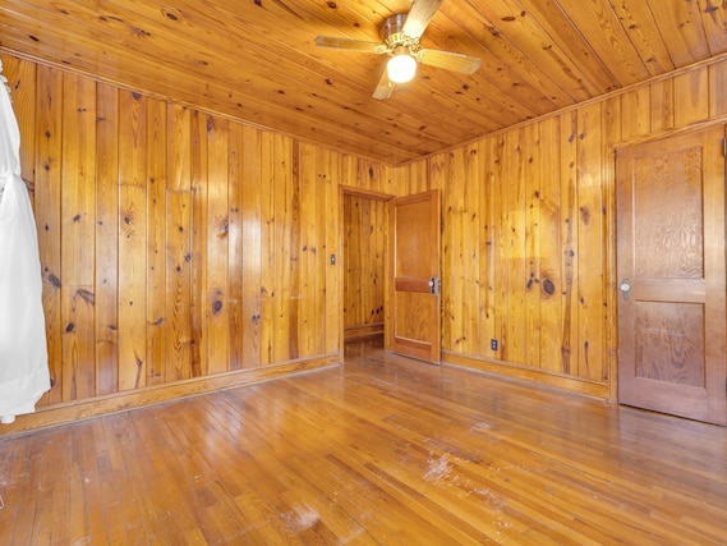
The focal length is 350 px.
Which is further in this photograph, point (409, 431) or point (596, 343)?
point (596, 343)

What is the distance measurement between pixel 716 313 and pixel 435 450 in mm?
2238

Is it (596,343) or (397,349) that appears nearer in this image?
(596,343)

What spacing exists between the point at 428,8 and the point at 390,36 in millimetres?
439

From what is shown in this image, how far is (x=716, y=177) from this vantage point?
245 cm

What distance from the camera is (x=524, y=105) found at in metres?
3.12

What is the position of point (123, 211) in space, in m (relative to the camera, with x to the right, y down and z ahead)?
(-1.93, -0.49, 2.84)

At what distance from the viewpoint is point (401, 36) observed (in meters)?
1.97

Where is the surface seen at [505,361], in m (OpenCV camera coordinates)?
(1.49, 0.93, 3.65)

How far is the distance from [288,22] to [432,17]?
0.86 metres

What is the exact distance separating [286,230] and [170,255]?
1.17 meters

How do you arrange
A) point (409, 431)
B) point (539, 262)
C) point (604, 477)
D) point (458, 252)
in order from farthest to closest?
1. point (458, 252)
2. point (539, 262)
3. point (409, 431)
4. point (604, 477)

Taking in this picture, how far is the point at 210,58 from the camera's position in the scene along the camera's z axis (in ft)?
8.00

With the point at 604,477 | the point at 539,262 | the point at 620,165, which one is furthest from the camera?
the point at 539,262

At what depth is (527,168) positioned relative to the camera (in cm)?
350

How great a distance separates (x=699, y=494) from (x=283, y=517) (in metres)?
2.02

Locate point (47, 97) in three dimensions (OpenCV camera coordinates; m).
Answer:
(-2.26, -1.25, 2.54)

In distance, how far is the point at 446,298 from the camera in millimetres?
4264

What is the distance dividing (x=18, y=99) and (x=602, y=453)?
176 inches

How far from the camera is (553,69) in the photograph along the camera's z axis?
8.42ft

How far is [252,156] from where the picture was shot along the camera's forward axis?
354 centimetres

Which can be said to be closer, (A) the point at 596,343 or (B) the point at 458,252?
(A) the point at 596,343

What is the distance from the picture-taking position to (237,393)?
3.22 metres
